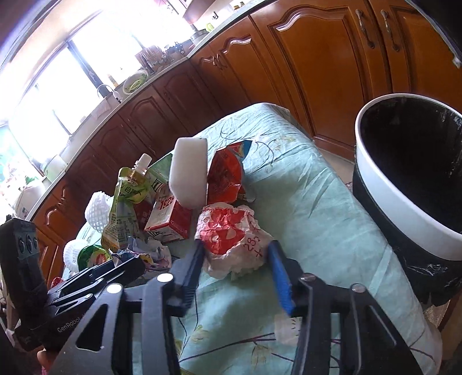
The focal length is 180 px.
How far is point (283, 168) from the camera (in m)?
0.177
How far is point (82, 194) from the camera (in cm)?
111.3
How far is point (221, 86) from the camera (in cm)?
106.3
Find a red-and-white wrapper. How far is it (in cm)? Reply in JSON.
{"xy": [230, 232], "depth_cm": 10.8}
